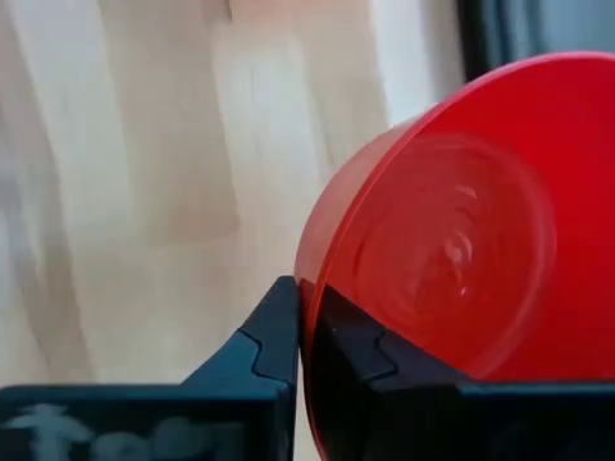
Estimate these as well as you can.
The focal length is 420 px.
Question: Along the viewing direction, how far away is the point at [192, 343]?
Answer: Depth: 18.6 centimeters.

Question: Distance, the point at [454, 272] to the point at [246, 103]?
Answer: ~11.7 centimeters

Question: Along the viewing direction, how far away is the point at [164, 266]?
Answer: Close to 18.0 centimeters.

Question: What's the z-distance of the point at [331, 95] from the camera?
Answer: The depth is 20.9 centimeters.

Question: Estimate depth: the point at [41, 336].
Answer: 16.1 centimeters from the camera.

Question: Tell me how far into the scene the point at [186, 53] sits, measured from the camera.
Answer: 18.1 centimeters, roughly.

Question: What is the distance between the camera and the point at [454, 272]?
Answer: 14.1 centimeters or so.

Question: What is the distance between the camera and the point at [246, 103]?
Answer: About 19.3 centimeters.

